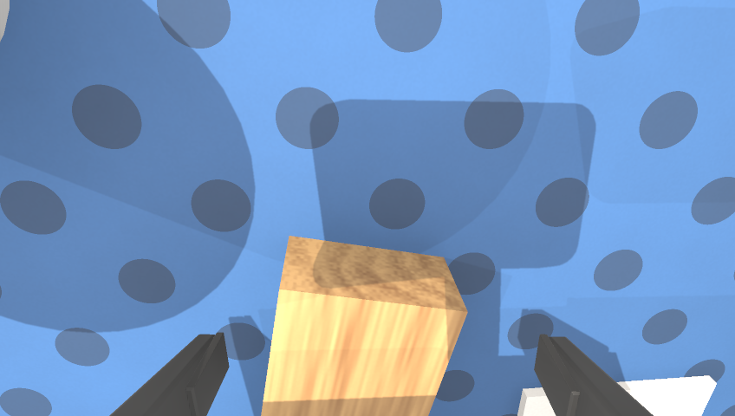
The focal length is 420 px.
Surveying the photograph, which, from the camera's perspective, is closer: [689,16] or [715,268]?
[689,16]

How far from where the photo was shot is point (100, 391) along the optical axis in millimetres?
124

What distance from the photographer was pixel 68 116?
0.09 metres

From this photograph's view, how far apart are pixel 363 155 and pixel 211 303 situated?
0.06 metres

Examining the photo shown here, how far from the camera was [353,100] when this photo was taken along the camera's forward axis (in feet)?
0.30

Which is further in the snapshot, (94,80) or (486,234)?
(486,234)

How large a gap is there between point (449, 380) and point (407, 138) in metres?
0.08

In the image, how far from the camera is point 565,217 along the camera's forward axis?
0.360 feet

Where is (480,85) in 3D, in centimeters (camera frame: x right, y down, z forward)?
(2.5, -2.7, 9.3)

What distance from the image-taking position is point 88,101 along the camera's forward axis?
0.09m

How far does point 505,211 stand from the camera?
0.11 m

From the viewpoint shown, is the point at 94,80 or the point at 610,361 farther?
the point at 610,361

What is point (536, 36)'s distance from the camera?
90 millimetres

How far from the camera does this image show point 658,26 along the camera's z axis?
91 mm

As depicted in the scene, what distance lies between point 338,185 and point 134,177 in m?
0.05

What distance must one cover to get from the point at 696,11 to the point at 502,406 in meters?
0.12

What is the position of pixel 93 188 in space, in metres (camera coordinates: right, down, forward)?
(-0.063, -0.004, 0.097)
